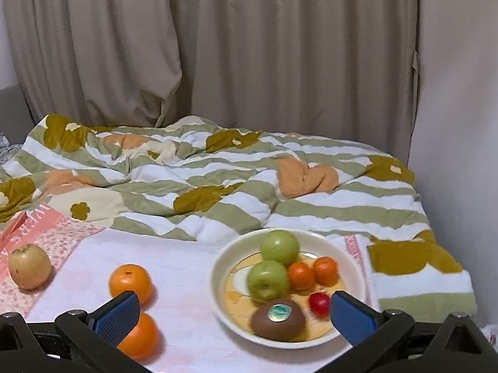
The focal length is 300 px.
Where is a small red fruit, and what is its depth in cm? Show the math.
Position in the image: (319, 303)
Edges: (317, 318), (319, 292)
Size in pixels = √((319 − 317)² + (318 − 292)²) = 26 px
Real size ≈ 3.1 cm
Distance = focal length × real size / size in pixels = 300 × 3.1 / 26 = 35.8 cm
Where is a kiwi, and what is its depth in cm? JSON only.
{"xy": [278, 320], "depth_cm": 30.8}
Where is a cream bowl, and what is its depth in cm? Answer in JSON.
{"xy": [225, 257], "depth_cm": 42.0}
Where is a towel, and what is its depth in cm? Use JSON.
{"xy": [187, 277], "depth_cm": 42.8}
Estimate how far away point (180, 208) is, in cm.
88.2
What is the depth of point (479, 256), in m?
0.68
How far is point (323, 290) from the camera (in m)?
0.39
